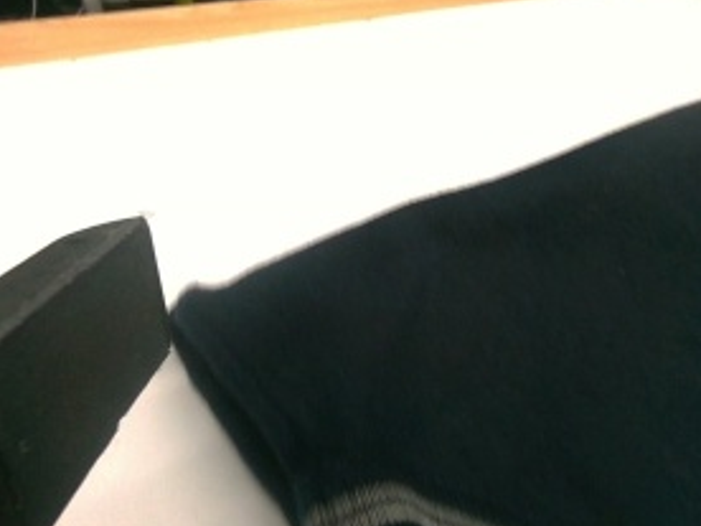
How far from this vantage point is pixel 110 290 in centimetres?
8.0

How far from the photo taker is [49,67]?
1.062ft

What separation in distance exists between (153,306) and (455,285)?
150 millimetres

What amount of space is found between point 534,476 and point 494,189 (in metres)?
0.138

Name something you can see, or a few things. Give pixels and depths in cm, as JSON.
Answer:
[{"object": "cloth", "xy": [582, 321], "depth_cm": 21.6}]

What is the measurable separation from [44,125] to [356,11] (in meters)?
0.275

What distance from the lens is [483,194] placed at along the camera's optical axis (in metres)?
0.258

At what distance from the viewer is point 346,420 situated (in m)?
0.170

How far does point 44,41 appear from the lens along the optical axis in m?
0.379

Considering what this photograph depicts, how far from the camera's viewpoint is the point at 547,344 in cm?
20.7

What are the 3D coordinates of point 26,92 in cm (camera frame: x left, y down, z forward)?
(16.4, -8.7, 30.2)

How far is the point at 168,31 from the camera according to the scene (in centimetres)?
40.5

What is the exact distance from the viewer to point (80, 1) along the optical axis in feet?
4.874

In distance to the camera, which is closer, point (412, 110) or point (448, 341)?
point (448, 341)

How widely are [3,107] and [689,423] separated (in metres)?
0.338

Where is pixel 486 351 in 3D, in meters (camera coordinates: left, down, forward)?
(-0.051, 0.033, 0.202)

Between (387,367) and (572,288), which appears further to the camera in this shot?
(572,288)

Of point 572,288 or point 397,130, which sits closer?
point 572,288
